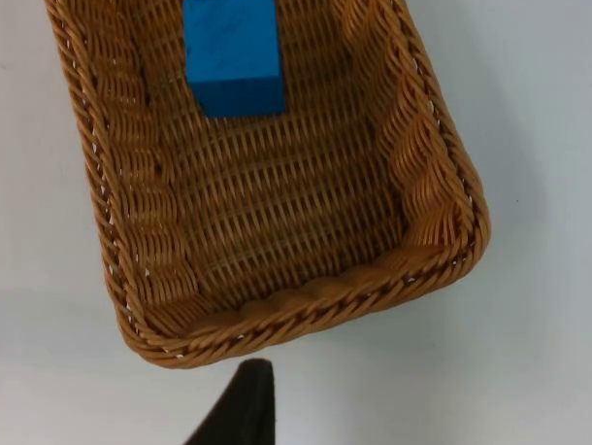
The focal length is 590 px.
Q1. hey which is further back, point (94, 163) or point (172, 24)
A1. point (172, 24)

Q2. What's the depth to point (313, 29)? Round it.
A2. 15 inches

Q3. Point (326, 391) is how far from point (313, 29)? Round it.
A3. 9 inches

Q4. How far do you reckon point (152, 141) is from point (94, 163)? Round it.
A4. 2 inches

Q5. How much distance separates the camera from point (401, 342)? Round it.
A5. 14 inches

Q6. Camera-to-point (152, 141) range? Round it.
A6. 14 inches

